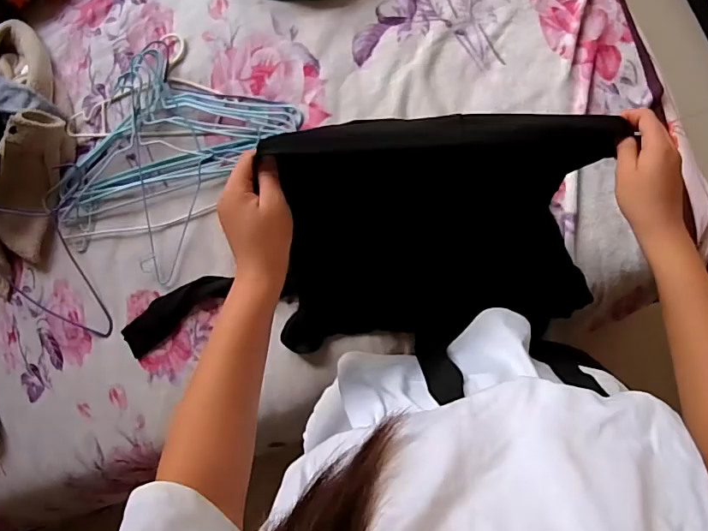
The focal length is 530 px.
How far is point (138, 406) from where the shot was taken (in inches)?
32.90

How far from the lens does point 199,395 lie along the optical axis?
0.378 metres

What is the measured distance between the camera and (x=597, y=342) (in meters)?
0.973

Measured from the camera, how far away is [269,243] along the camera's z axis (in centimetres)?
41.8

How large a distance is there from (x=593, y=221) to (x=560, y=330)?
0.293 metres

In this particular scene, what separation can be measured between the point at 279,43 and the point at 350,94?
0.153 meters

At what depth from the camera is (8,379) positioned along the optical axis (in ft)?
2.802

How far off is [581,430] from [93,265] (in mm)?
825

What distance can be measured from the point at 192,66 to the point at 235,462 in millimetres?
692

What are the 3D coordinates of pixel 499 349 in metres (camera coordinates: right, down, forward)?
(0.124, 0.072, 0.434)

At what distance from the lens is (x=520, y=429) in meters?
0.270

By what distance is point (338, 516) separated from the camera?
0.687 feet

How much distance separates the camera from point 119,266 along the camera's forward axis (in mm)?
824

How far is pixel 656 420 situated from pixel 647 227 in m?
0.172

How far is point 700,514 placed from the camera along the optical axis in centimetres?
18.9

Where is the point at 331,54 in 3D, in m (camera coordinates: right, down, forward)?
(-0.044, -0.337, 0.796)

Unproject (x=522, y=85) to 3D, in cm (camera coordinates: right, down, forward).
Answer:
(25.9, -28.9, 76.6)

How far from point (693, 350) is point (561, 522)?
225 mm
